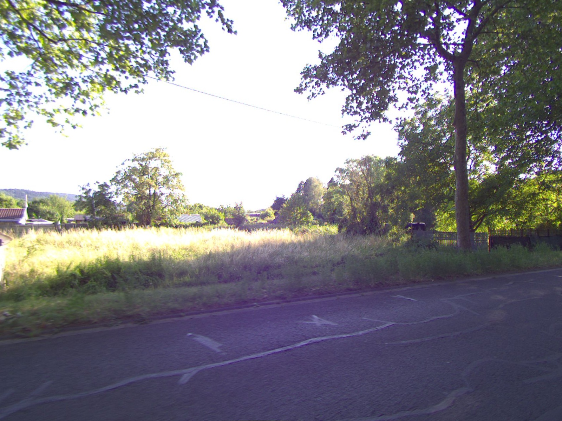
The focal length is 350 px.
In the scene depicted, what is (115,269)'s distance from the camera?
12.3m

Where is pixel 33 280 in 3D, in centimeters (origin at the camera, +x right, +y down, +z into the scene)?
(-816, 224, 1096)

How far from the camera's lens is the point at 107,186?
1606 inches

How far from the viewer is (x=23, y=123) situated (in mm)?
7628

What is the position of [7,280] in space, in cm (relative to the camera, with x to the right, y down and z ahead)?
(-980, 242, 1184)

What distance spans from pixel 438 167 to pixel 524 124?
8882mm

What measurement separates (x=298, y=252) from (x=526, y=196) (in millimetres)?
18669

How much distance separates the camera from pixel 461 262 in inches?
361

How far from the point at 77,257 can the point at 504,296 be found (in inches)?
606

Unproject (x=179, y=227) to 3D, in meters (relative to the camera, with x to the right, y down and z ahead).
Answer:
(-13.66, 2.16, 45.56)

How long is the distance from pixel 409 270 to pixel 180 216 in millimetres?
48911

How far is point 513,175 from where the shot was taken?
24.1m

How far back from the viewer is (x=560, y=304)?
243 inches

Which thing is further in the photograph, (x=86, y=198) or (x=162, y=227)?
(x=162, y=227)

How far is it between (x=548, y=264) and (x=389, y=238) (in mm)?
12926

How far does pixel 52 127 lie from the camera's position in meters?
8.32

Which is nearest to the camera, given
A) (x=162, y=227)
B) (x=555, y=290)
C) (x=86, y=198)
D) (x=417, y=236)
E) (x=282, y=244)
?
(x=555, y=290)

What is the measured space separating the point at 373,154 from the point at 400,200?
36.3 m

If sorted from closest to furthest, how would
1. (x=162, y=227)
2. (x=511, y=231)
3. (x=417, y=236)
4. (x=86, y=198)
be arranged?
1. (x=417, y=236)
2. (x=511, y=231)
3. (x=86, y=198)
4. (x=162, y=227)

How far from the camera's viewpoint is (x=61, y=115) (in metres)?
8.15

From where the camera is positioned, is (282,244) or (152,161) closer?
(282,244)

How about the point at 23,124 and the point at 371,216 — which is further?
the point at 371,216

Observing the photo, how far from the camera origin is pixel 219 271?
14199 mm
